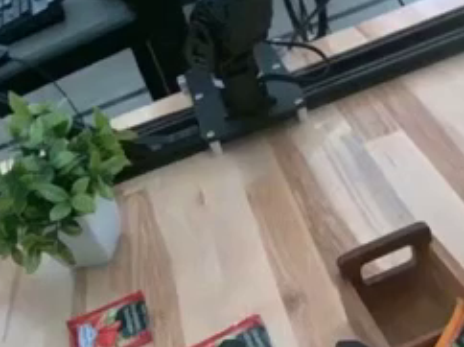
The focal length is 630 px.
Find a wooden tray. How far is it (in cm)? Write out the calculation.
Pixel: (411, 292)
Endpoints: (372, 320), (449, 254)
Size in the image = √((449 - 372)² + (320 - 254)²) = 101 px
Real size ≈ 7.5 cm
Distance from the camera = focal length · real size / size in the image = 630 · 7.5 / 101 = 46.8 cm
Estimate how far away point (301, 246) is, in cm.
55.8
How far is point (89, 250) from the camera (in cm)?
60.9
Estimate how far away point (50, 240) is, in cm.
56.8
